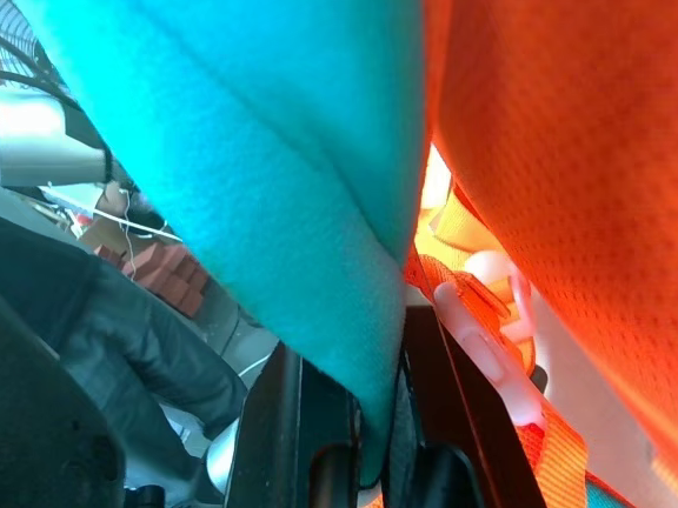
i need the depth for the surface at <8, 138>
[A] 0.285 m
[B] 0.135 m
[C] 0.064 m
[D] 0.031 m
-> [A]
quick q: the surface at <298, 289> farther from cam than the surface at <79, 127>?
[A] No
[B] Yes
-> [A]
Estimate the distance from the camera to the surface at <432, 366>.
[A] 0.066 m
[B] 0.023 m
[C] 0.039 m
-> [A]
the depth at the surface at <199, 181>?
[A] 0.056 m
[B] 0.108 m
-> [A]
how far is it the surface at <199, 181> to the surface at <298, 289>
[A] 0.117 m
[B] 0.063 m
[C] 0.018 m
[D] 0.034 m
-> [C]
